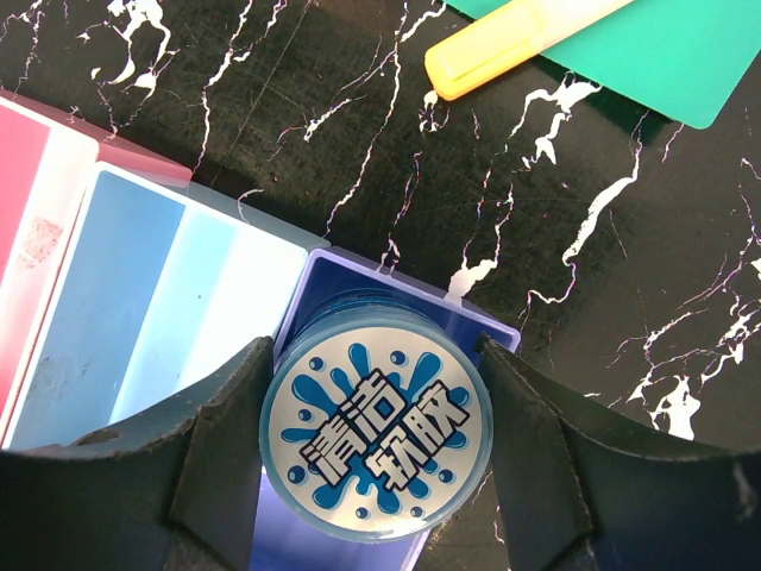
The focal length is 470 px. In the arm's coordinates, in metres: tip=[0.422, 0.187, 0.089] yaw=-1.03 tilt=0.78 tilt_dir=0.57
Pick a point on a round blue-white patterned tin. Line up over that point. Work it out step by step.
Round blue-white patterned tin: at (376, 427)
Where the gripper would land: (379, 351)
Offset right in the image ≈ 0.000 m
Offset up in the image ≈ -0.013 m
Image right, in the arm's axes = (cos(yaw), sin(yaw)) = (cos(-1.03), sin(-1.03)) = (0.515, -0.857)
Image up, in the arm's axes = (-sin(yaw), cos(yaw)) = (0.857, 0.515)
Move = offset right * image right + offset up * image up = 0.000 * (0.515, -0.857) + (-0.013) * (0.857, 0.515) = (-0.011, -0.007) m
Target = tip + move = (0.422, 0.187) + (-0.011, -0.007) = (0.411, 0.180) m
Distance to move = sqrt((-0.011)^2 + (-0.007)^2) = 0.013 m
Already lined up (within 0.02 m)? 0.013 < 0.02, so yes
